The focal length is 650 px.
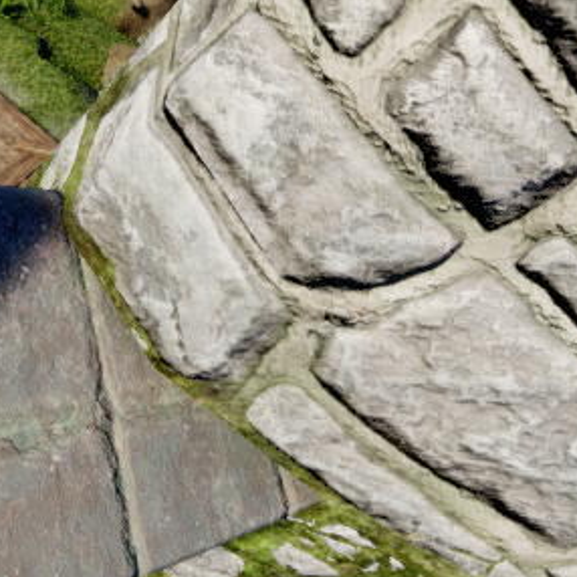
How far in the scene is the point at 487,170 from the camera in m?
1.11

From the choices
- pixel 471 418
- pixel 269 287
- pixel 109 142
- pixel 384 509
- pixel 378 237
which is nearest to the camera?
pixel 378 237

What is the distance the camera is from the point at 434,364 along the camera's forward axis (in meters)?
1.48

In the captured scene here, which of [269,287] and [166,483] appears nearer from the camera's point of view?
[269,287]

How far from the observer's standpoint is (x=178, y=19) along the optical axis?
1609 mm

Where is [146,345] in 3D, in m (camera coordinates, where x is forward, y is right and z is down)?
(1.75, -0.36, 0.13)

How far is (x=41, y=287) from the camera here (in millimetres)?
1648

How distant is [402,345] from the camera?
147 centimetres

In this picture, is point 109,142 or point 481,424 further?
point 109,142

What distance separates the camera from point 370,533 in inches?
78.7

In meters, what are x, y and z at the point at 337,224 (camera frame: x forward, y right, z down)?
(1.30, 0.10, -0.13)

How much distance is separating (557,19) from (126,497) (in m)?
1.33

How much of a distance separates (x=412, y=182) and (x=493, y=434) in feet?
2.34

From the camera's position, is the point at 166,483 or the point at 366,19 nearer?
the point at 366,19

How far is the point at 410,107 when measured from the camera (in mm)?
1117

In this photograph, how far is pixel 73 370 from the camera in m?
1.62

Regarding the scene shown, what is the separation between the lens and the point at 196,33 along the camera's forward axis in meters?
1.44

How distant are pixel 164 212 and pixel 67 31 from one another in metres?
9.91

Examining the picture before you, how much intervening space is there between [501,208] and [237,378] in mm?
828

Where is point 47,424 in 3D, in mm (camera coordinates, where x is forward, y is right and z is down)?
(1536, -515, 275)

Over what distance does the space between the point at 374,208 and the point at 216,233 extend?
41cm

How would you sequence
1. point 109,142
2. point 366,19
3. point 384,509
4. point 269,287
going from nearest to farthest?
point 366,19 < point 269,287 < point 109,142 < point 384,509

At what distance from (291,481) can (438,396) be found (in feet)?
1.82
